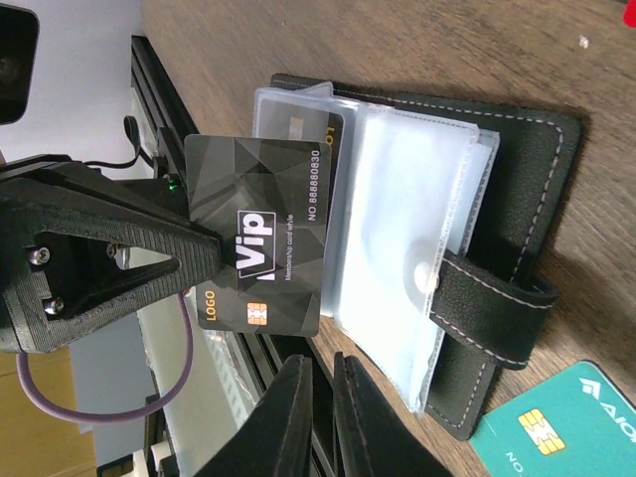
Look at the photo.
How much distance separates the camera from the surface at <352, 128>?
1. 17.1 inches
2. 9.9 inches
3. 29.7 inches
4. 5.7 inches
4
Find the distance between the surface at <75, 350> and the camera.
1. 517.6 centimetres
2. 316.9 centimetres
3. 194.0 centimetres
2
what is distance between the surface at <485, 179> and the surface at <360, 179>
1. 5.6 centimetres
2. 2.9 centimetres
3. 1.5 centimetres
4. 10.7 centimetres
1
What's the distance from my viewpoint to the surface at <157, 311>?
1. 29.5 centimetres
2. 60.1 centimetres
2
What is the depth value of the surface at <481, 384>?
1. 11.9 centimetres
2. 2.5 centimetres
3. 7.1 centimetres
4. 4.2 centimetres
1
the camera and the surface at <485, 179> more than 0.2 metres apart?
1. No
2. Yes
1
